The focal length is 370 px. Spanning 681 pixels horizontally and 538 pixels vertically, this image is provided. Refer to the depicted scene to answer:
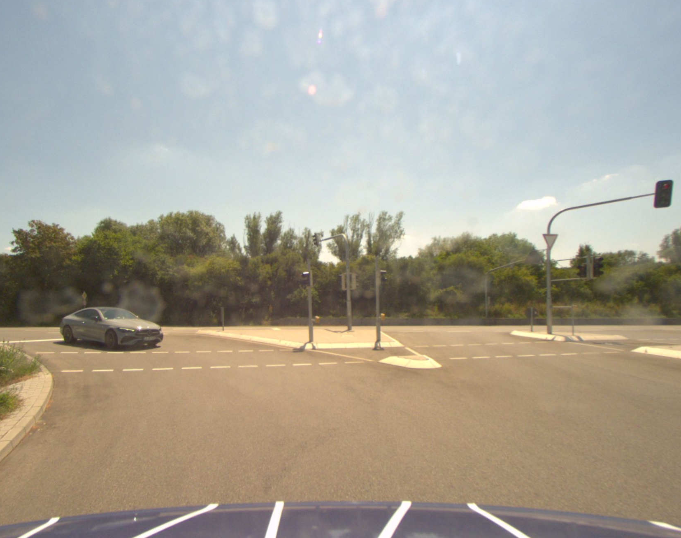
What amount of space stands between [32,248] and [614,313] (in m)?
62.3

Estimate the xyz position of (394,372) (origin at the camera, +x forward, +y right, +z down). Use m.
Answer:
(9.05, 1.23, 2.49)

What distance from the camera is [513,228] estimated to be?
64.4m

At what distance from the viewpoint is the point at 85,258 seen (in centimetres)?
3336

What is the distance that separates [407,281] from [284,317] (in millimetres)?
15066

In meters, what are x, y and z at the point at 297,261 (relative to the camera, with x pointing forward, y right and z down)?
(42.35, -5.14, -0.75)

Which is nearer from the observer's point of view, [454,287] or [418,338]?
[418,338]

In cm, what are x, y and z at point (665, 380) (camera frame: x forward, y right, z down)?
(848, 639, 230)

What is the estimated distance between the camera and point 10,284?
106ft

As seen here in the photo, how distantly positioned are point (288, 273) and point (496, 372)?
107 ft

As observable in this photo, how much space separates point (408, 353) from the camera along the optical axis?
12.7 meters

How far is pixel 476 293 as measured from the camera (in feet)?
153

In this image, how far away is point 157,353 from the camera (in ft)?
38.8

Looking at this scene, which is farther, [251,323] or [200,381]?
[251,323]

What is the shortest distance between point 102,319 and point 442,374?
11352mm

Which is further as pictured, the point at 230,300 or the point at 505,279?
the point at 505,279

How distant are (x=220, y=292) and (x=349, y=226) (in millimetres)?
25313

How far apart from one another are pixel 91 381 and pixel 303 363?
17.6ft

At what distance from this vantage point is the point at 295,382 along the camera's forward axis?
25.5 feet

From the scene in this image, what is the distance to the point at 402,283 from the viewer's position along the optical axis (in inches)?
1742

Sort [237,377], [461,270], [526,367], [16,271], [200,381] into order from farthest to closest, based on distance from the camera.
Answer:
[461,270] → [16,271] → [526,367] → [237,377] → [200,381]

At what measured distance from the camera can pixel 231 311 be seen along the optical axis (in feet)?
124

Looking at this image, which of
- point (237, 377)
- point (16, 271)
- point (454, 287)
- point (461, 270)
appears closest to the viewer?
point (237, 377)
